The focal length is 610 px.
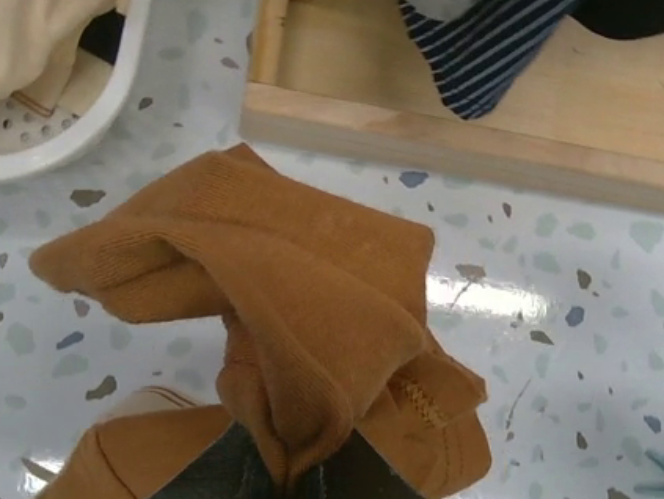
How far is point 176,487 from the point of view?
0.266ft

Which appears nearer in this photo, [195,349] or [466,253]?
[195,349]

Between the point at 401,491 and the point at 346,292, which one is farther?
the point at 346,292

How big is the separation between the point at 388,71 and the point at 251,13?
0.10m

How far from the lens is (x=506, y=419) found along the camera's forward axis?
39.6cm

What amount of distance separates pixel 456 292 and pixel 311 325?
31.2 centimetres

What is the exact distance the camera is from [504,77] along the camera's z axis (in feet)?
0.92

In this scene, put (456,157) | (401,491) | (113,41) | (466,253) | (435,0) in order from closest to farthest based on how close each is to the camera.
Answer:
(401,491) < (435,0) < (113,41) < (456,157) < (466,253)

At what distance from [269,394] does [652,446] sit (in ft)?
1.34

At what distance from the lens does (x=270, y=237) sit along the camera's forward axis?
0.11 metres

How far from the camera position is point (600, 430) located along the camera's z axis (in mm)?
407

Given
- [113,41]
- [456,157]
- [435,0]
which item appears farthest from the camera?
[456,157]

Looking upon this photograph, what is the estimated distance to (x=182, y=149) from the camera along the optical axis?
0.38 meters

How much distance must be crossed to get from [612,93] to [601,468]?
0.856 feet

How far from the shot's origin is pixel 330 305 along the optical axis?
0.344 feet

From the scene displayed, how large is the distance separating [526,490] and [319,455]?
35.0 centimetres

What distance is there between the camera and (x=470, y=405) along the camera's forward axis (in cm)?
16.4

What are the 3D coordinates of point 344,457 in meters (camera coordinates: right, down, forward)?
(0.002, 0.032, 0.092)

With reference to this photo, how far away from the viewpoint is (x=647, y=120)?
0.44 metres

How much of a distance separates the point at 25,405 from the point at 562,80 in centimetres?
40.2

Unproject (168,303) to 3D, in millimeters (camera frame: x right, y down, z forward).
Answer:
(-30, 10, 111)

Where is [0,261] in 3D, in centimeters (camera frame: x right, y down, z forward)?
(-19.1, 0.7, 35.3)
